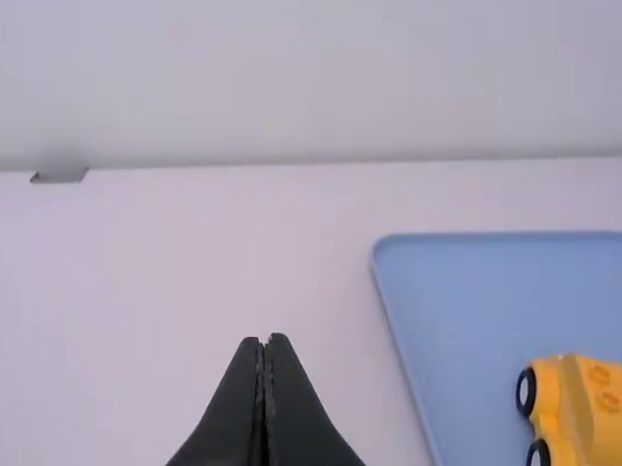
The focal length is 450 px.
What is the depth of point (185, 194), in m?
0.520
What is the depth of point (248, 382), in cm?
7.2
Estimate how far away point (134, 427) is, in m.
0.283
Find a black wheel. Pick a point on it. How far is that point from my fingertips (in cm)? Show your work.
Where the fingertips would meet: at (266, 360), depth ≈ 9.5 cm
Black wheel: at (527, 378), depth ≈ 28.1 cm
Ahead = object depth − fingertip depth = 28.1 − 9.5 = 18.6 cm
Right of the fingertips ≈ 16.5 cm
Down from the fingertips ≈ 8.1 cm
Total distance = √(ahead² + right² + down²) = √(18.6² + 16.5² + 8.1²) = 26.1 cm
